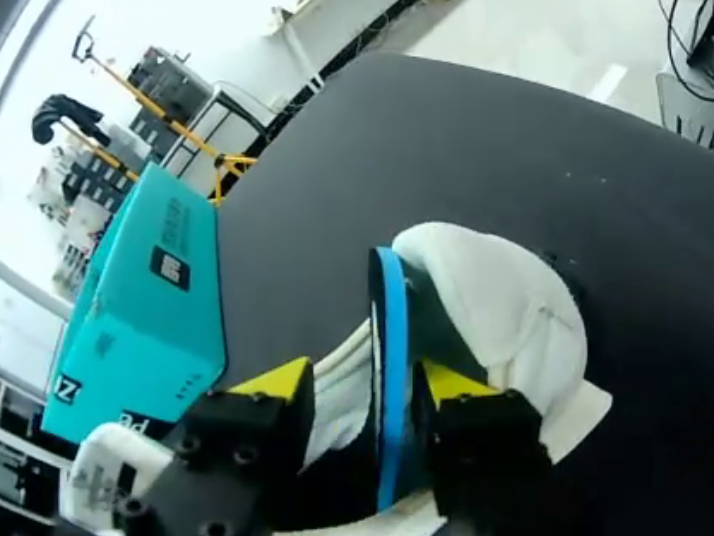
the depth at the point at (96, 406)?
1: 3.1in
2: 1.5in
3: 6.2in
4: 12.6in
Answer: 4
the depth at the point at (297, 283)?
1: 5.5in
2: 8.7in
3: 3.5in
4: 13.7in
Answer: 4
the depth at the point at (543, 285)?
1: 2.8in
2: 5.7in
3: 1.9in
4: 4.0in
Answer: 4
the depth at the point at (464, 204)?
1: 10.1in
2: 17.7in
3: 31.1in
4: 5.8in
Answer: 1
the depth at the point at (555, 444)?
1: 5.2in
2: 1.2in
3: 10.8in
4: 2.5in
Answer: 1
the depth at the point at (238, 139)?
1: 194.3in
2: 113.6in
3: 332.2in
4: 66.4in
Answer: 2
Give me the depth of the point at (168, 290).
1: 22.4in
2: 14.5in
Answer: 2
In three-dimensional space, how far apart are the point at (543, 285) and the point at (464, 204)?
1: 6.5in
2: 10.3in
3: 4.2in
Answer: 1
